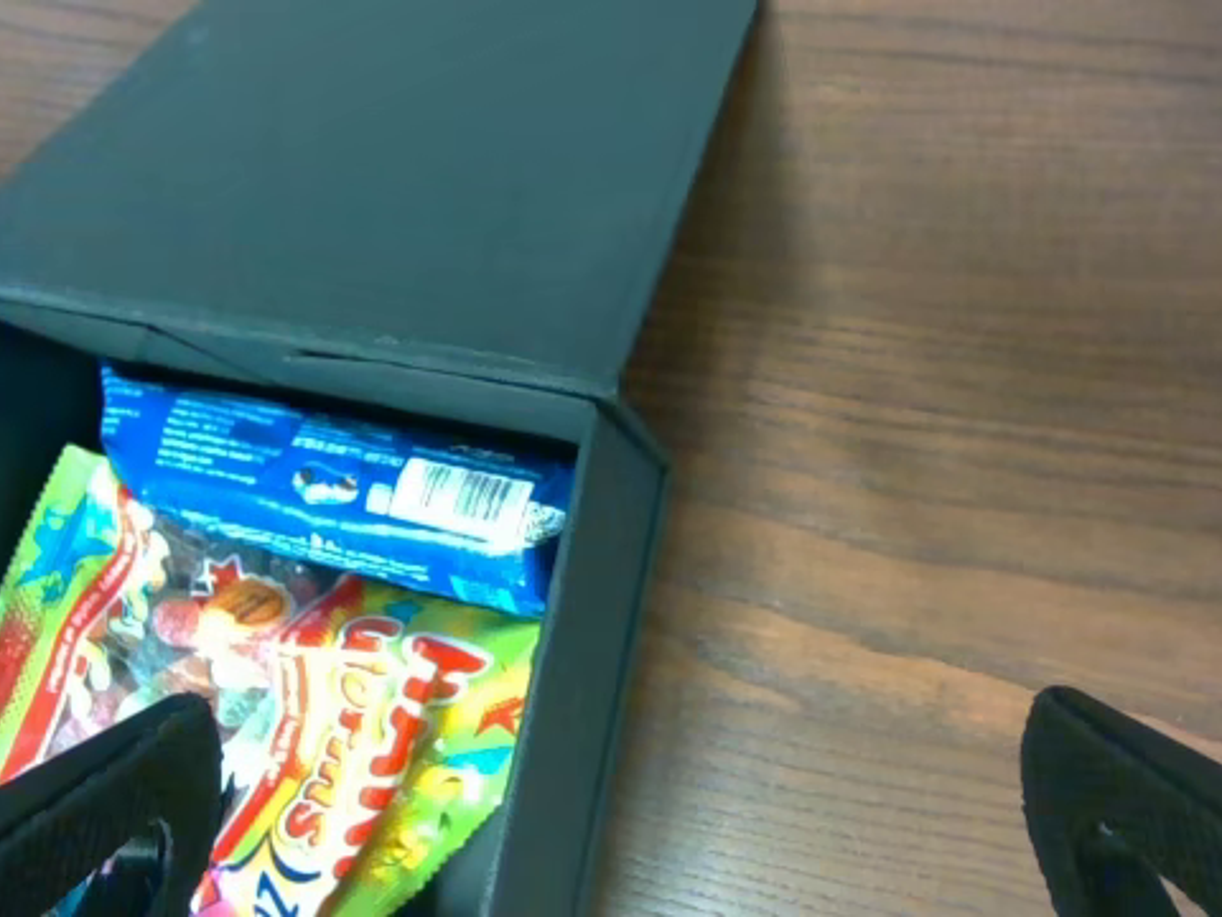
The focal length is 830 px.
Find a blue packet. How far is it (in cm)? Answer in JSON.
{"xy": [421, 510], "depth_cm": 21.1}
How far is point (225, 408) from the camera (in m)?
0.238
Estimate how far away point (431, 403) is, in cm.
20.9
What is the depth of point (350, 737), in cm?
22.0
